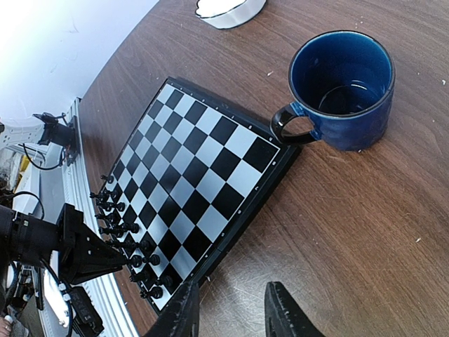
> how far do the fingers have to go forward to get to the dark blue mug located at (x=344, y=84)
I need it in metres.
0.181 metres in the pointing direction.
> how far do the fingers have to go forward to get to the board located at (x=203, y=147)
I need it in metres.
0.226 metres in the pointing direction.
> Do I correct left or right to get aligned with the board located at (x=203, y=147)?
Looks like left.
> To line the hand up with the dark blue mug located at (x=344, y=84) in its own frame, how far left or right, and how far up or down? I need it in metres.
The gripper should go 0.123 metres right and 0.077 metres up.
